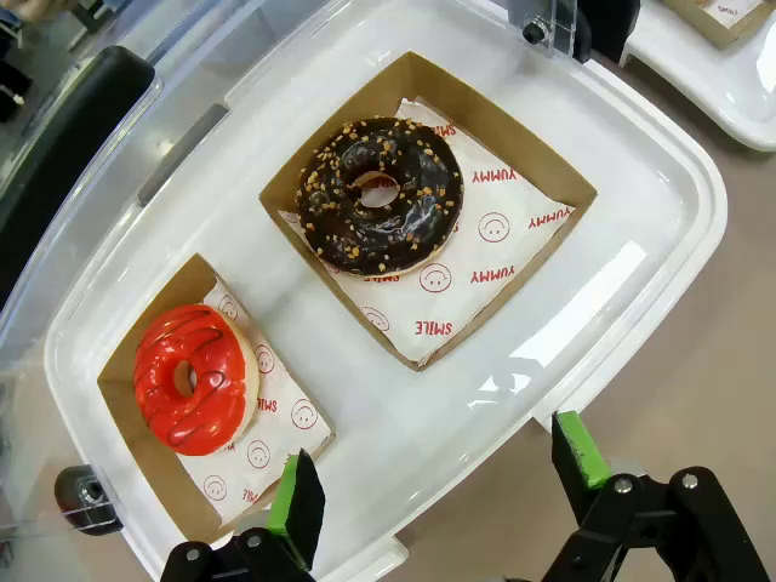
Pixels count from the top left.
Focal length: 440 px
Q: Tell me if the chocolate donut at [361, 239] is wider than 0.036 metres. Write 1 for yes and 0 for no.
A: 1
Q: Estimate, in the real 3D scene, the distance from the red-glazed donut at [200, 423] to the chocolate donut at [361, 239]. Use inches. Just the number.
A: 5.6
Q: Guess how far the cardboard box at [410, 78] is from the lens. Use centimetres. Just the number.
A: 24.8
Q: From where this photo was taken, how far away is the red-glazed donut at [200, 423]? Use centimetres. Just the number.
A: 23.5
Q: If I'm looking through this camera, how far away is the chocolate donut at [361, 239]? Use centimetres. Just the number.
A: 22.4
